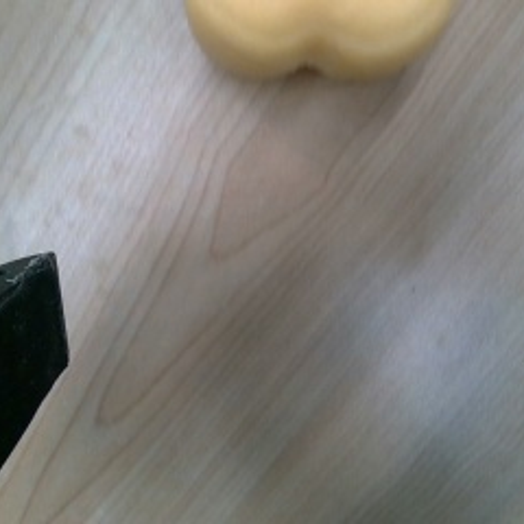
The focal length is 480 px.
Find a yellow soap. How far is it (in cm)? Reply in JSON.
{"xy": [352, 38], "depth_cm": 9.1}
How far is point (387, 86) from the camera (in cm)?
11.6
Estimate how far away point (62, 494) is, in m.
0.141
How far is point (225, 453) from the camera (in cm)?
13.7
